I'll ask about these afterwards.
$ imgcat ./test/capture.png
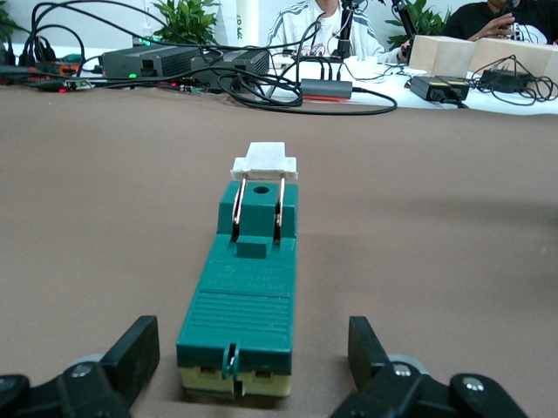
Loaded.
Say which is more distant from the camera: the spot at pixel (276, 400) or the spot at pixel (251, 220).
the spot at pixel (251, 220)
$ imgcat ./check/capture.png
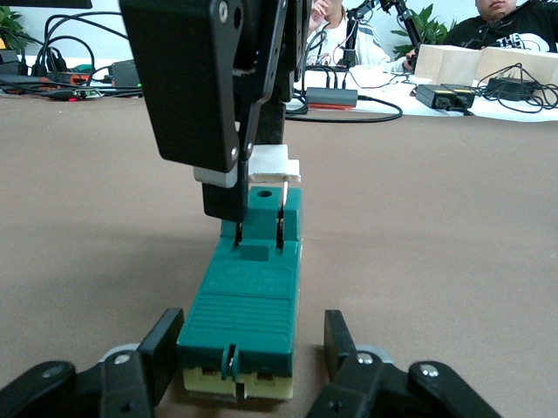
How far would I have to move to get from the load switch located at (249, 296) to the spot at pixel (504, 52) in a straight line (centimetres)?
about 102.6 cm
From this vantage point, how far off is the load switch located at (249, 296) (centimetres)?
about 14.4 cm
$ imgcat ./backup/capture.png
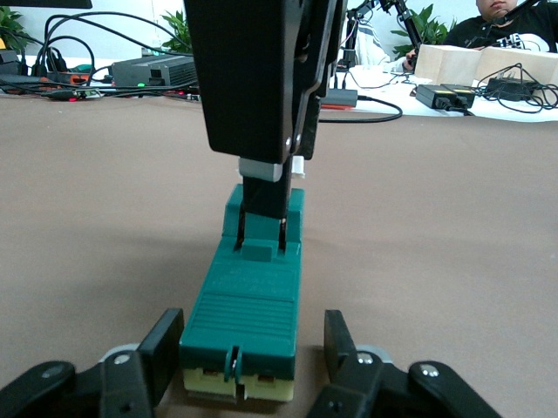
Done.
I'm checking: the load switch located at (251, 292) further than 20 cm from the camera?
no
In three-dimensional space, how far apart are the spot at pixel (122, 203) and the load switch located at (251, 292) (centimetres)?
about 17.9 cm
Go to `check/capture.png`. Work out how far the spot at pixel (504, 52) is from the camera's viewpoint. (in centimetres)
about 85.9 cm
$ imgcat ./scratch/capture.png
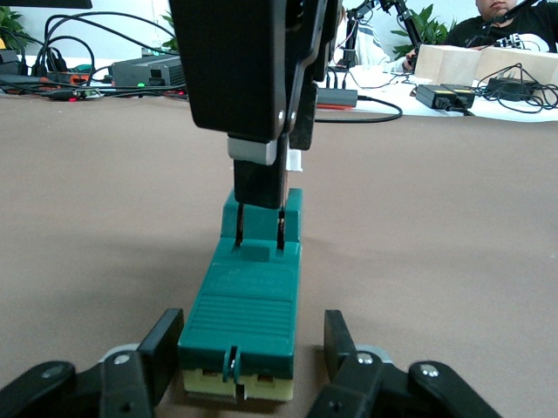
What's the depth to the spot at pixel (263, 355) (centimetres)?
about 12.1 cm
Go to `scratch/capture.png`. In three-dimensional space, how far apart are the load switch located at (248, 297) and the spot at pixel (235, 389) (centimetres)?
about 3.6 cm
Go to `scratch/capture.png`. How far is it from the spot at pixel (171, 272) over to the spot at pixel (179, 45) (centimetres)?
about 13.2 cm
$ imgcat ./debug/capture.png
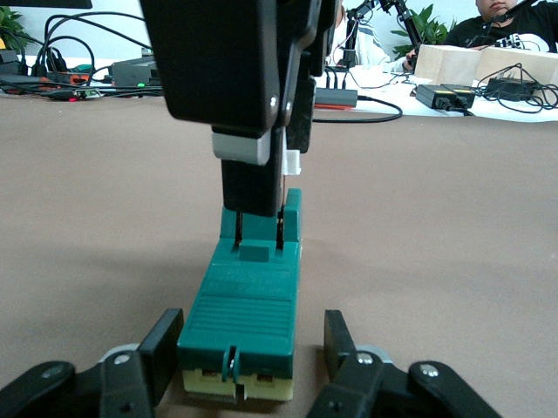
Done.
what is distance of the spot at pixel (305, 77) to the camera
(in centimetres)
about 17.1 cm
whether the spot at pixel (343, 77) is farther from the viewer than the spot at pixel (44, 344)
yes
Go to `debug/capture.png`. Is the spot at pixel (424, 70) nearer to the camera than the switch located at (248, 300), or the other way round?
the switch located at (248, 300)
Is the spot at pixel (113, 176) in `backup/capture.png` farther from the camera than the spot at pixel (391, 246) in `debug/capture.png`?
yes
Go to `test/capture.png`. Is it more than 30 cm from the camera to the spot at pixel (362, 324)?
no
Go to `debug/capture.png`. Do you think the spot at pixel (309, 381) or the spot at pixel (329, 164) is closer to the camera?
the spot at pixel (309, 381)
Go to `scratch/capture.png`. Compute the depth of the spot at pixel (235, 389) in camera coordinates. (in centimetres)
about 13.1 cm
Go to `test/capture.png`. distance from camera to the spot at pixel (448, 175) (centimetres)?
about 33.5 cm
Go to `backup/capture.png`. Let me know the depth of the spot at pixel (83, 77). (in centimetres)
about 69.7 cm
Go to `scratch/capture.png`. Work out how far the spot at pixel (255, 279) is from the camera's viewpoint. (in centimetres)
about 15.4 cm
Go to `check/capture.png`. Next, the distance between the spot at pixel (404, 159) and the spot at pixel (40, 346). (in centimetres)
about 36.0 cm
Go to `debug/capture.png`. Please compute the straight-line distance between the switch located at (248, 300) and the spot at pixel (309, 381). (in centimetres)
about 4.3 cm
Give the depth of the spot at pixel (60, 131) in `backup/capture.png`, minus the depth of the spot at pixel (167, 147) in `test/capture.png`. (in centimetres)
6.8 cm
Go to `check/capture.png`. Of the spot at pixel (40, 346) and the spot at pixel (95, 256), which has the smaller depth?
the spot at pixel (40, 346)
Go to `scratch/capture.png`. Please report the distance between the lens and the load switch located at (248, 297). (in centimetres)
about 14.4 cm
